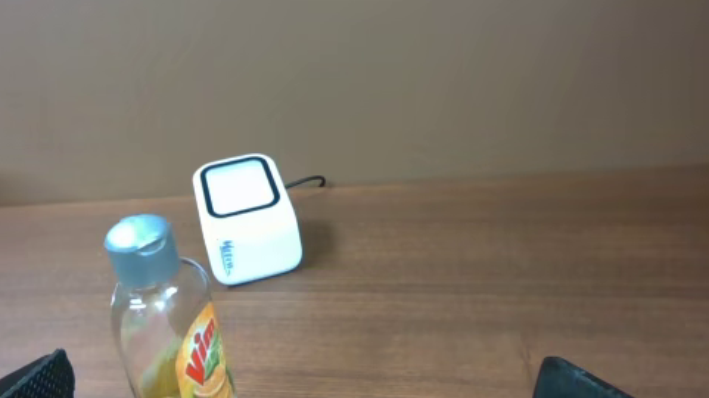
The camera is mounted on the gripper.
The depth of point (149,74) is 23 in.
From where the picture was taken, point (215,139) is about 25 in away.
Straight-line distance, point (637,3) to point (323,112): 14 in.
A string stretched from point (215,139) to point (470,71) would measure 13 in.
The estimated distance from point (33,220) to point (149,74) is 11 in.
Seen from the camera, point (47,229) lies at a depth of 24 in.
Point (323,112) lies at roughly 24 in from the camera.
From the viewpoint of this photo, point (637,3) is 21 in away.
